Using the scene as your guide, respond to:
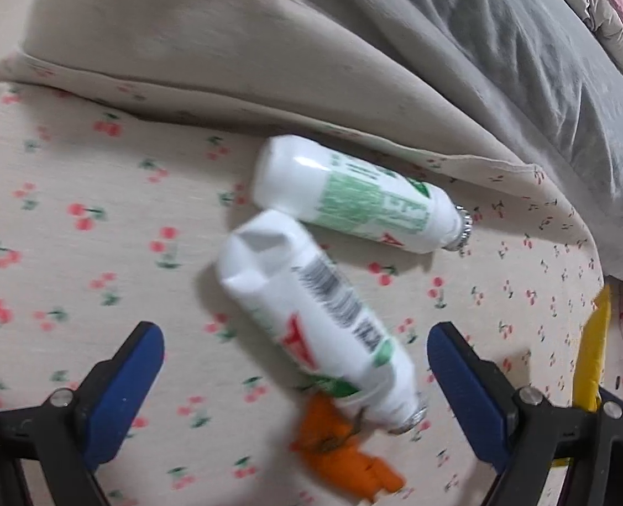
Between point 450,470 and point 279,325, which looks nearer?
point 279,325

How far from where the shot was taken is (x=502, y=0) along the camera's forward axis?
0.390 ft

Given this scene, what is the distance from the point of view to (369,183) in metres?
0.143

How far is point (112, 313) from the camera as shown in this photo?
0.408 feet

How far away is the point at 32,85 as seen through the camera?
0.383ft

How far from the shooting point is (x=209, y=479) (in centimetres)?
12.4

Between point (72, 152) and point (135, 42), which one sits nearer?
point (135, 42)

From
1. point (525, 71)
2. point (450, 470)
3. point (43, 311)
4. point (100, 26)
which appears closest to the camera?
point (100, 26)

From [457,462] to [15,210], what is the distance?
28.6cm

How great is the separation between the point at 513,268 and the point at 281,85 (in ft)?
0.696

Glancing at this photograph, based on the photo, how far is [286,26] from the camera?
10.2 centimetres

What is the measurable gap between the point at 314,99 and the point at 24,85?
156 millimetres

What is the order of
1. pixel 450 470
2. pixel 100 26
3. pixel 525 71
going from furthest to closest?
pixel 450 470 > pixel 525 71 > pixel 100 26

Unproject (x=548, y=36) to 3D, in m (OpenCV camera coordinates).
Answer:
(0.156, -0.135, 0.144)

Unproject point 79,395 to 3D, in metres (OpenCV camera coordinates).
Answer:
(-0.056, 0.036, 0.064)

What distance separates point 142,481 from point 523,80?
11.16 inches

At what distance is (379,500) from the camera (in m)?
0.151

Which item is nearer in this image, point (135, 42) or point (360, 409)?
point (135, 42)

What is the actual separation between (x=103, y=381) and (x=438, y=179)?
0.711ft

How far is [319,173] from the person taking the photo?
136mm

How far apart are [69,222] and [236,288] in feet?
0.270

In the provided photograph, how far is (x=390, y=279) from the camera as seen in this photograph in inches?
7.11

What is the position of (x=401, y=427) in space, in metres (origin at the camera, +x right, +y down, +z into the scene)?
(0.042, 0.081, 0.138)
